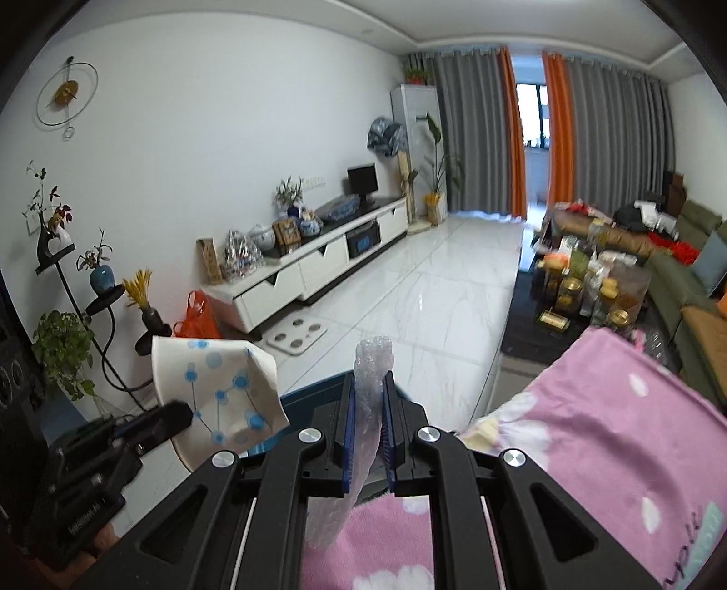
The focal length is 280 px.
**Question:** Tell me the distance from the camera to the surface at (139, 402). (Unit: meters) Round it. Format: JSON
**Answer:** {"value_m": 1.2}

**Question:** how far is the surface at (303, 497) from the surface at (489, 120) in real life
(Unit: meters) Round it. Format: JSON
**Answer:** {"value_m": 4.0}

**Question:** Locate a cluttered coffee table with one point. Format: JSON
**Answer:** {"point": [591, 282]}

